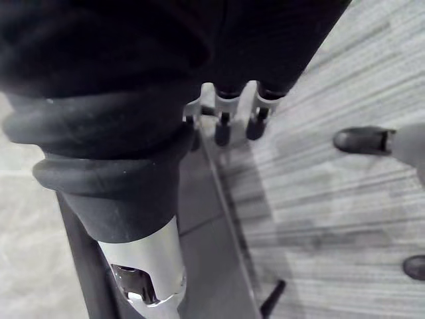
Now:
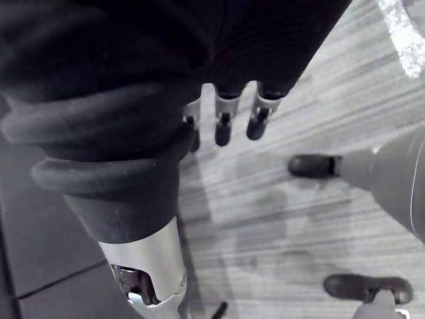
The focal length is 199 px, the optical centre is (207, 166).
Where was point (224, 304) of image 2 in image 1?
[282, 283]
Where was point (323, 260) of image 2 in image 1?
[401, 239]
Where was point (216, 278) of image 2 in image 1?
[273, 257]
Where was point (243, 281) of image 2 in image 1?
[302, 261]
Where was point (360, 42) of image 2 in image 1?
out of view
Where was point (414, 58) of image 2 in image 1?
out of view
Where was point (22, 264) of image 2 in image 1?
hidden
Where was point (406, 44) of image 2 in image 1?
out of view
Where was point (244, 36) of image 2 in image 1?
on the gripper
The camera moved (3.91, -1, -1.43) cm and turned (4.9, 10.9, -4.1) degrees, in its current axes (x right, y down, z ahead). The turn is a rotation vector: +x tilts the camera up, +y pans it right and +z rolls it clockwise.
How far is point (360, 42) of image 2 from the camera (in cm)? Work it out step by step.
In image 1: out of view, so can't triangulate
Depth by eye ≈ 51.1 cm
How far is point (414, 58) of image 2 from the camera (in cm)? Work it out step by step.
In image 1: out of view, so can't triangulate
Depth by eye ≈ 46.2 cm
